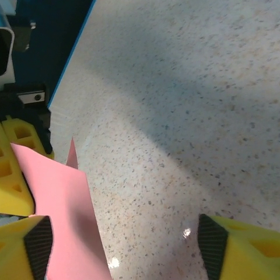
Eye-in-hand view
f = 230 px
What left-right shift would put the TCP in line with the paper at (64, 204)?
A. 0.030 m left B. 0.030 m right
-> A
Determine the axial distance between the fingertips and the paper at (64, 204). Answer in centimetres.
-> 2.0 cm.
